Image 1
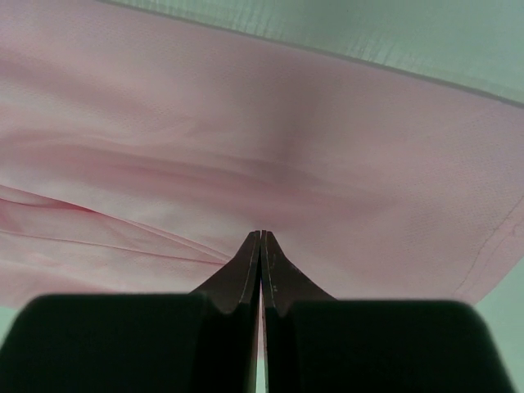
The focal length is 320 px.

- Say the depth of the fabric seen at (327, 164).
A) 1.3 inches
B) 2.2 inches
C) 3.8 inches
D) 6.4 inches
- D
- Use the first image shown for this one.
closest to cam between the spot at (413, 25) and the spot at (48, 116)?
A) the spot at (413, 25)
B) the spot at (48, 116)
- A
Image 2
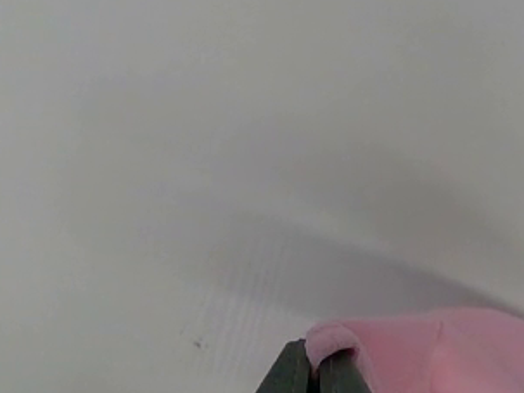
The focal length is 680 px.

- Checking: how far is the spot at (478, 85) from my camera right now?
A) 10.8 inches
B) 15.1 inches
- B
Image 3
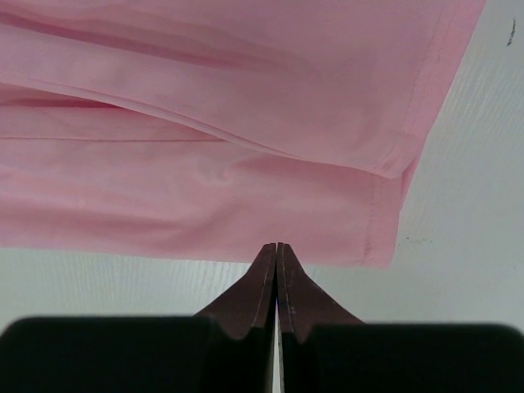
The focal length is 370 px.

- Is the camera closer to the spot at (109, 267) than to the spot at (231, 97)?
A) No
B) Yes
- A
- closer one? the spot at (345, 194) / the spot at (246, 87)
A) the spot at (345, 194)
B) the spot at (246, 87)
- B
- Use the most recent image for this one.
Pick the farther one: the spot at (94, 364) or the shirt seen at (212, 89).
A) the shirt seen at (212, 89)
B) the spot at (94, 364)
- A
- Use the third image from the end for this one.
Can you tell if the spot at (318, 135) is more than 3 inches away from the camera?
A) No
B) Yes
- B
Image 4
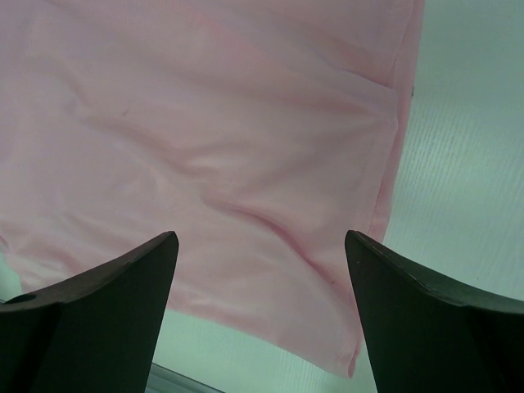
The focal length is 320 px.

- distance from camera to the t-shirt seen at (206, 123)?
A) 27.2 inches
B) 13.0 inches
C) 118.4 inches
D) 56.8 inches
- B
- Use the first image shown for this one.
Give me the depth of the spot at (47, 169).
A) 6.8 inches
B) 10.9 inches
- A
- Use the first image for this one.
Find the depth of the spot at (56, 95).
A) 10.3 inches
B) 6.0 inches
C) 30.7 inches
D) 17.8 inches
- B
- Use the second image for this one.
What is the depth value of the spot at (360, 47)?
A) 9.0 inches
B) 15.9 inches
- B
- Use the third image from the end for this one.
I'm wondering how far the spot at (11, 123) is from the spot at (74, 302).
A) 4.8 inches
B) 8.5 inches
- A
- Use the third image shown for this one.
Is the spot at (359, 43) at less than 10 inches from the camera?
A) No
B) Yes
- B
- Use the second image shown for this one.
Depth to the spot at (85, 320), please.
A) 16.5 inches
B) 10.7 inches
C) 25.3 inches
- A
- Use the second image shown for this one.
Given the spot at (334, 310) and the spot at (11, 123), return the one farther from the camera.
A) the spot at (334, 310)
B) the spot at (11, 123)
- B
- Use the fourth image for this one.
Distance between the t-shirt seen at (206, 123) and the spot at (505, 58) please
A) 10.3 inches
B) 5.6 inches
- A
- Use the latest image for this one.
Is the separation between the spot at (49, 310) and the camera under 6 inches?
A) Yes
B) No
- A
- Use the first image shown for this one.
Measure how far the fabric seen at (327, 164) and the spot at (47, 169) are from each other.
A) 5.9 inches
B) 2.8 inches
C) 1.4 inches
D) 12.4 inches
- A
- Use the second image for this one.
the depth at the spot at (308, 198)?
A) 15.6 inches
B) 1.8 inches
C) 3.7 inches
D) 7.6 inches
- A
